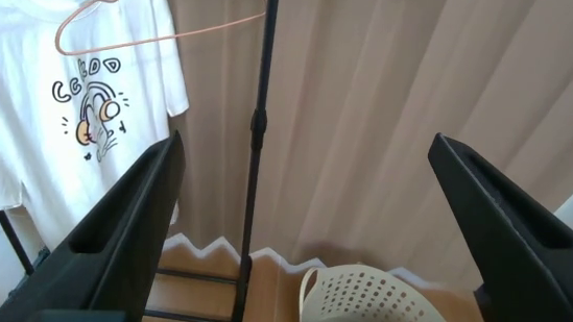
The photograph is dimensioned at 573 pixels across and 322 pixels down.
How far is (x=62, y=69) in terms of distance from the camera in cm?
60.7

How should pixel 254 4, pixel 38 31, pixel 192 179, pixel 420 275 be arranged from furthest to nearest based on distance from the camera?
1. pixel 420 275
2. pixel 192 179
3. pixel 254 4
4. pixel 38 31

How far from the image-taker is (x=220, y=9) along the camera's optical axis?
2.513 ft

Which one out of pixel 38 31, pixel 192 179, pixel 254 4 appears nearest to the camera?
pixel 38 31

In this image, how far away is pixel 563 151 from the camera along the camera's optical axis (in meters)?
0.96

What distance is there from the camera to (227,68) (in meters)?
0.88

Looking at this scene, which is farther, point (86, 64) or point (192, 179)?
point (192, 179)

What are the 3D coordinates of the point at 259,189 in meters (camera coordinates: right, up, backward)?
(-0.091, -0.096, -1.145)

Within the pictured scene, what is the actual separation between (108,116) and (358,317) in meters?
1.06

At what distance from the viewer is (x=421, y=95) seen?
849mm

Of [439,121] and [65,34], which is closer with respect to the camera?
[65,34]

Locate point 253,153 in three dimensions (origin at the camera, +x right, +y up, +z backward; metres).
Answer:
(-0.071, 0.015, -0.728)

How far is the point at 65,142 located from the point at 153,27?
30.3 centimetres

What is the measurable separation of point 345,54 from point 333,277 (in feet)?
2.21

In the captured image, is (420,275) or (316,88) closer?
(316,88)

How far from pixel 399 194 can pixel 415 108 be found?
33.4 cm

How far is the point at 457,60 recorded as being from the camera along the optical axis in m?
0.79

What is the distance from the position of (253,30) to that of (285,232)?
30.86 inches

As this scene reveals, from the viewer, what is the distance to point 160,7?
2.335 ft

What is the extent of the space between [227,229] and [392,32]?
3.144 ft

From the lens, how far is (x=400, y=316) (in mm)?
1112

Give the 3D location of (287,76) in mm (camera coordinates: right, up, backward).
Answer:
(3, 219, -875)

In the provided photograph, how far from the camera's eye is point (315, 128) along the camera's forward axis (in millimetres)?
966
